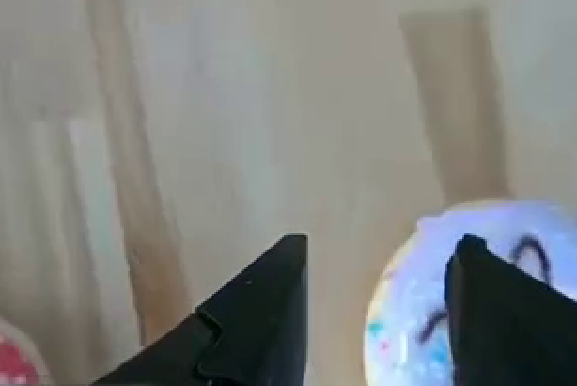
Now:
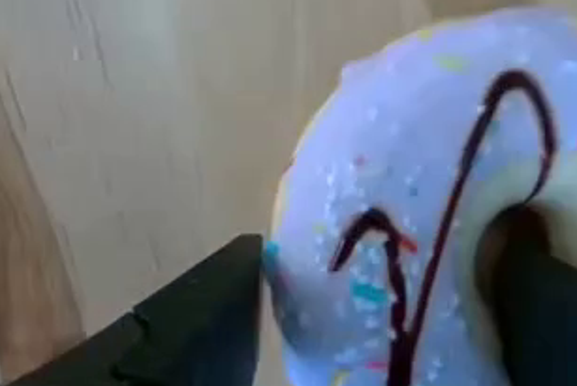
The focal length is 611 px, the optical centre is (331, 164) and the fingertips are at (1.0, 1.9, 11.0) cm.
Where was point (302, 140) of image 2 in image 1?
[393, 262]
